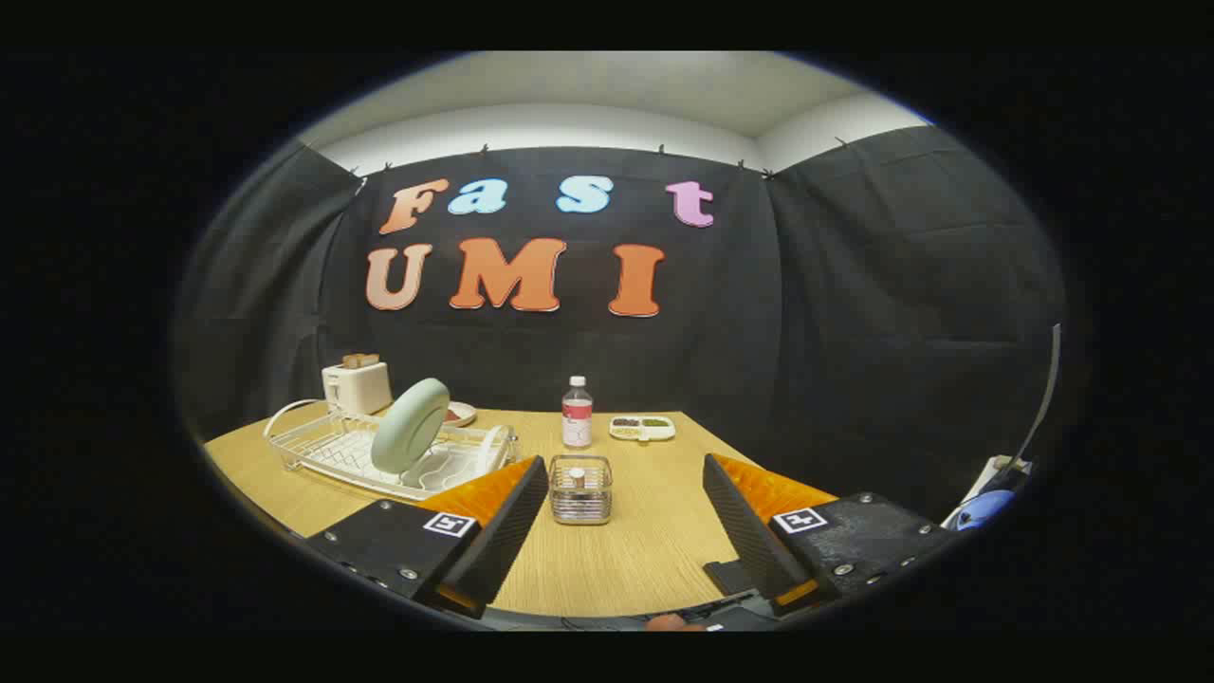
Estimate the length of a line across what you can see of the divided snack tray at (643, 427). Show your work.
Actual size: about 15.4 cm
Opposite edges: (609, 428), (675, 428)
Size in the image = 675 - 609 = 66 px
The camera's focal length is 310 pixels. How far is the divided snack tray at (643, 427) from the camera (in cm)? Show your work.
Distance from the camera = focal length * actual size / size in the image = 310 * 15.4 / 66 = 72.3 cm
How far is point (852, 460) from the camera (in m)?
0.65
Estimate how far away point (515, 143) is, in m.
1.05
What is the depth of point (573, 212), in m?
0.91
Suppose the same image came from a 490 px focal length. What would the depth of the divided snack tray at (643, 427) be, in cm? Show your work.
Distance from the camera = focal length * actual size / size in the image = 490 * 15.4 / 66 = 114.3 cm
